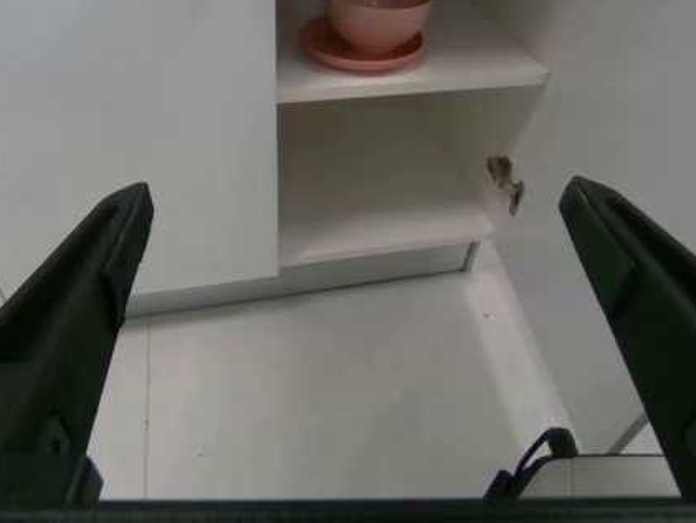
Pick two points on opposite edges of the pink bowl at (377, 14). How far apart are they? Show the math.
Real size ≈ 12.4 cm
Edges: (328, 14), (427, 14)
Size in the image = 427 - 328 = 99 px
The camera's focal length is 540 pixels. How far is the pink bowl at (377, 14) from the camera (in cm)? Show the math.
Distance from the camera = focal length · real size / size in the image = 540 · 12.4 / 99 = 67.6 cm
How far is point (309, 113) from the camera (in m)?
1.063
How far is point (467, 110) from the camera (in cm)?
90.7
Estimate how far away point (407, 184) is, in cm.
95.3
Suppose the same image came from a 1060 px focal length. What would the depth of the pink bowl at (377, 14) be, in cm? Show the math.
Distance from the camera = focal length · real size / size in the image = 1060 · 12.4 / 99 = 132.8 cm
